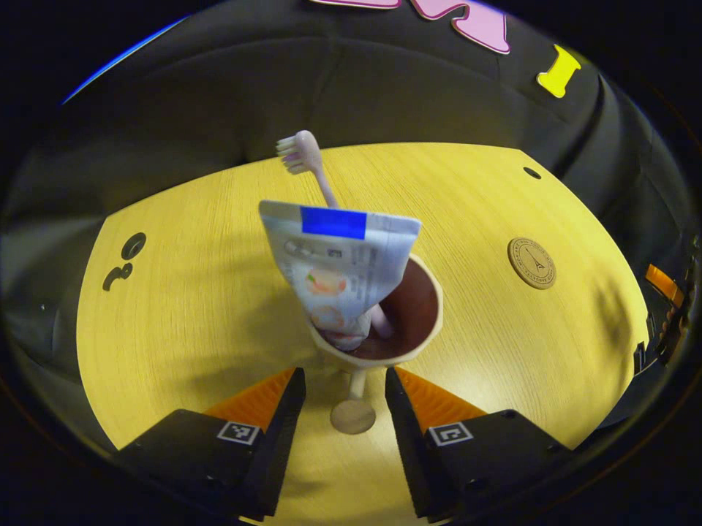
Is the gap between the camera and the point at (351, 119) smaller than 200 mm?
Nope.
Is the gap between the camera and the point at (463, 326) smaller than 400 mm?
Yep.
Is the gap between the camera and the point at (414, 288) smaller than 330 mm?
Yep.
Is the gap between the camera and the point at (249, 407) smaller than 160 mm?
Yep.
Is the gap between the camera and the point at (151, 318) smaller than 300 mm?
Yep.
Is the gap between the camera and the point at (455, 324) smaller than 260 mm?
Yep.
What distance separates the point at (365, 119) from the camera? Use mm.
310 mm.
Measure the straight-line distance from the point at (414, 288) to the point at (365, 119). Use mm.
328 mm.
